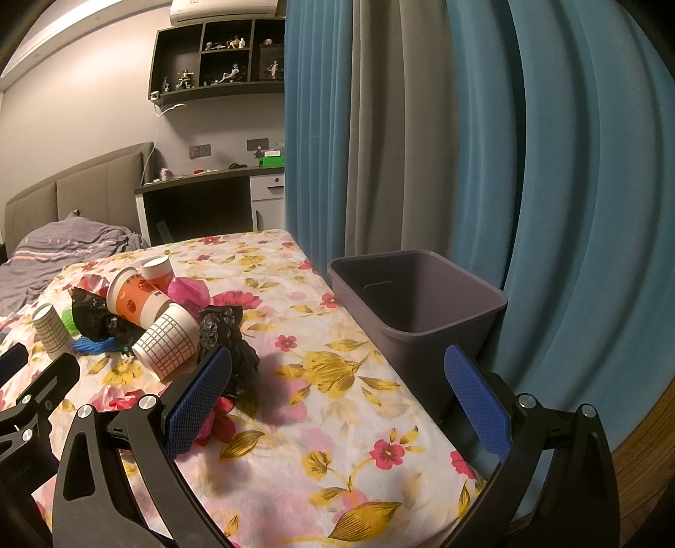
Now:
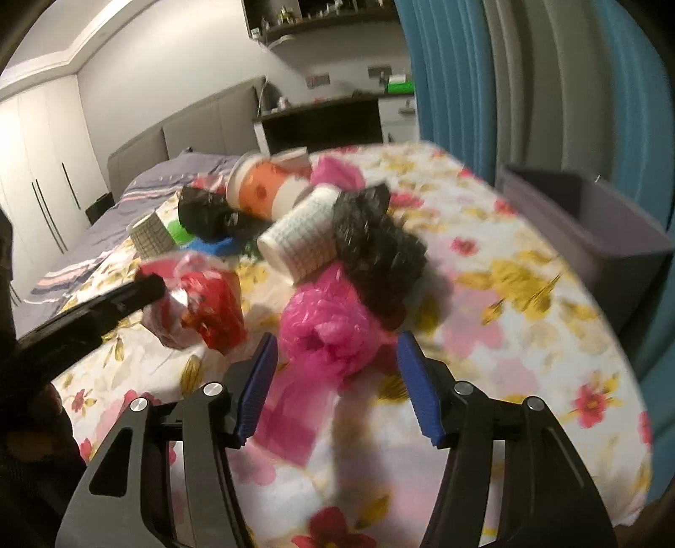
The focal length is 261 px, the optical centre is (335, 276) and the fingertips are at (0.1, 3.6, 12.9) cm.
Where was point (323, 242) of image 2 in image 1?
[177, 350]
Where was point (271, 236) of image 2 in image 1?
[140, 346]
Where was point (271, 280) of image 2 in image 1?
[145, 375]
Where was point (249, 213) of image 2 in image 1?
[125, 319]
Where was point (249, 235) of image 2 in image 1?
[125, 338]
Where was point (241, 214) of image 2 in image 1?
[118, 319]
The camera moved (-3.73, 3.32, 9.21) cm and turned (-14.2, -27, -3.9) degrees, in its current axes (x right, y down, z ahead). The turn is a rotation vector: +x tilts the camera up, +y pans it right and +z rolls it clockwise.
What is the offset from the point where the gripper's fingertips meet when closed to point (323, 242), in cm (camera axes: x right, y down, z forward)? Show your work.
Match in image 1: (177, 350)
Lens distortion: too large to triangulate
Estimated depth ≈ 21.3 cm
Right of the camera = (x - centre x) · depth / focal length = (323 - 335) · 21.3 / 261 = -1.0 cm
Down from the camera = (y - centre y) · depth / focal length = (242 - 276) · 21.3 / 261 = -2.8 cm
From the fingertips = (right, down, depth) - fingertips = (-1.0, -2.8, 21.3) - (0.1, 3.6, 12.9) = (-1.1, -6.4, 8.4) cm
Would the fingertips close on that exact spot? no
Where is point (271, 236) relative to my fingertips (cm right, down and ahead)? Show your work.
Match in image 1: (140, 346)
Lens distortion: too large to triangulate
Estimated depth ≈ 20.6 cm
Right of the camera ≈ -5.2 cm
Down from the camera ≈ -3.2 cm
From the fingertips = (right, down, depth) - fingertips = (-5.2, -3.2, 20.6) - (0.1, 3.6, 12.9) = (-5.3, -6.8, 7.7) cm
Would the fingertips close on that exact spot? no
